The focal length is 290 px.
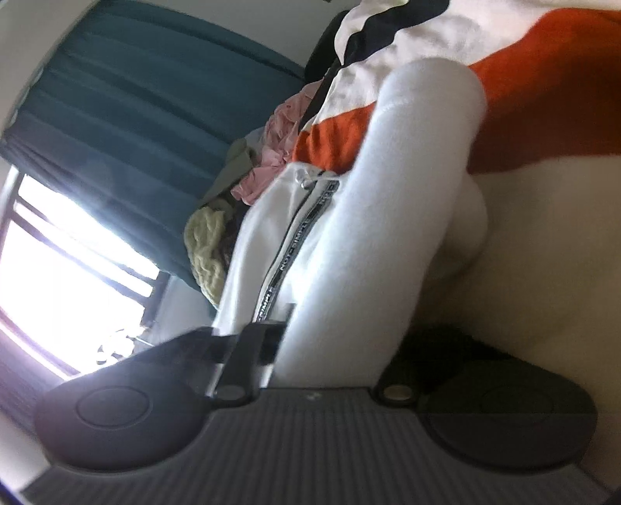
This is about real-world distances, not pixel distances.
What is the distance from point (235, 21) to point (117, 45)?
793 mm

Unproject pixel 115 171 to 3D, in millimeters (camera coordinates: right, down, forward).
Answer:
(-1070, -382, 1234)

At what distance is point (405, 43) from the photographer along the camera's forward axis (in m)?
0.223

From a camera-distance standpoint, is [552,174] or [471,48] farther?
[471,48]

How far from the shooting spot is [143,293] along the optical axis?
1.506 m

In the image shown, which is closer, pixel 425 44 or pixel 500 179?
pixel 500 179

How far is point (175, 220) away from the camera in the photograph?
133.9 cm

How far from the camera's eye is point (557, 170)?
0.218ft

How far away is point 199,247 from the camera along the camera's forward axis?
118.2 cm

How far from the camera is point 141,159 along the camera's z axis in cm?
128.3

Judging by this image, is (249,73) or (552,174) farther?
(249,73)

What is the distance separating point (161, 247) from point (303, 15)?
4.483 ft

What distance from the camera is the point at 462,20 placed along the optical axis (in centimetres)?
14.8

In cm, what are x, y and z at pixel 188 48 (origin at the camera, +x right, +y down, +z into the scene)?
(-77.8, -117.6, 132.2)

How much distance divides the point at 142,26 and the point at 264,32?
0.848 m

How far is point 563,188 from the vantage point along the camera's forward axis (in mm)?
63

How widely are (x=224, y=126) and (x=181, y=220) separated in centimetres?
55.6
